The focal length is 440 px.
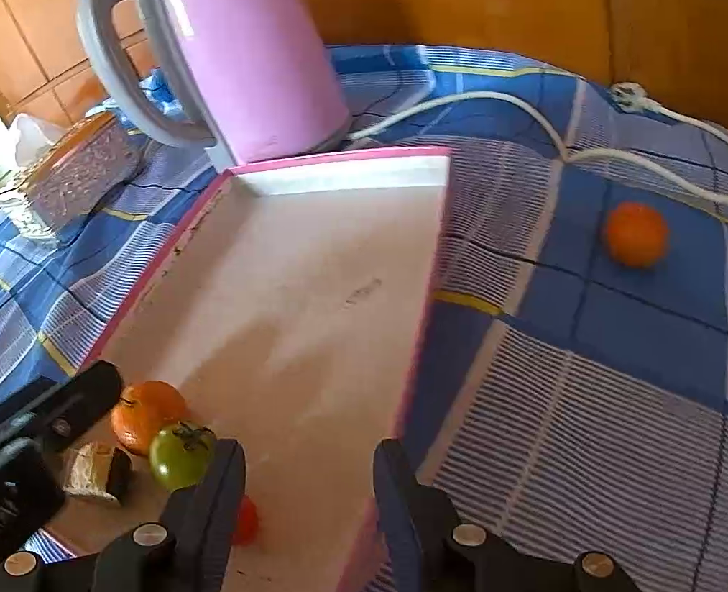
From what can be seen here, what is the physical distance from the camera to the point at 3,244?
1.685 feet

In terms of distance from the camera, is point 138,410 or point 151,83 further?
point 151,83

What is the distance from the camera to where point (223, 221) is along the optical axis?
32.8 cm

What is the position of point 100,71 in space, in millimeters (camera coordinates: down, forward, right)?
(-169, 249, -183)

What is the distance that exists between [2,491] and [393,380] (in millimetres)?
167

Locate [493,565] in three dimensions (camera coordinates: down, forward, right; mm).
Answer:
(47, 65, 24)

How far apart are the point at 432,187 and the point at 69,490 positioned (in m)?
0.284

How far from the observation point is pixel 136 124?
0.288 metres

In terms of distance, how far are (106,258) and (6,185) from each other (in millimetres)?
210

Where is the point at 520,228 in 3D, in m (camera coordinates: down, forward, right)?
(-0.043, 0.261, 0.098)

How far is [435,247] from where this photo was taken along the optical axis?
214 mm

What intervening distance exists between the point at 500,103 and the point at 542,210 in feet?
0.557

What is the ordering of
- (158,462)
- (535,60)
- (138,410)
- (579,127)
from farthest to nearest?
(535,60)
(579,127)
(138,410)
(158,462)

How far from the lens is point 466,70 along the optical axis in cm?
40.9

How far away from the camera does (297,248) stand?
28.7 cm

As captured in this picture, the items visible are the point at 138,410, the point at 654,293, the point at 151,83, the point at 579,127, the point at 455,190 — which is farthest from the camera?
the point at 151,83

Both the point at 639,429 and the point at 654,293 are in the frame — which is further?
the point at 654,293

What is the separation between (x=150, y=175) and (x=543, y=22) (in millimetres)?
472

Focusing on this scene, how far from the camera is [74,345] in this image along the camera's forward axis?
279 millimetres

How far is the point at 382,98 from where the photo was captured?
0.440 m

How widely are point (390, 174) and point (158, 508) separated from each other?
0.825 ft

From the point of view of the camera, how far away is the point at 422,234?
10.50 inches

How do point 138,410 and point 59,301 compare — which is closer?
point 138,410
